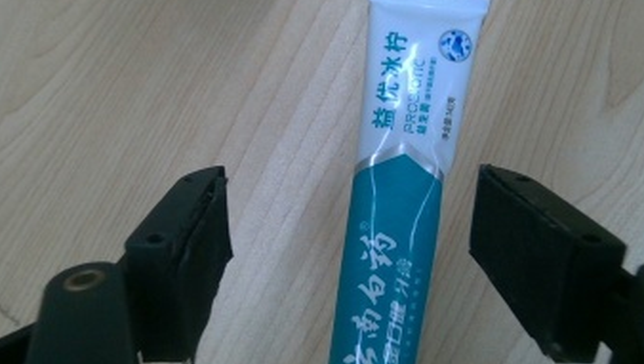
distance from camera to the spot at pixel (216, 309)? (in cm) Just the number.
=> 17.9
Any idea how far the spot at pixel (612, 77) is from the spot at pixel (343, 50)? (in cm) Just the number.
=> 10.4
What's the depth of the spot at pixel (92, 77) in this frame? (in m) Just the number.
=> 0.185
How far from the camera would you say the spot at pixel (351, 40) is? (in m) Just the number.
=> 0.172
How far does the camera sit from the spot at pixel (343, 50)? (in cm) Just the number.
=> 17.2
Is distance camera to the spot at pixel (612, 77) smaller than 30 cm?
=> Yes.
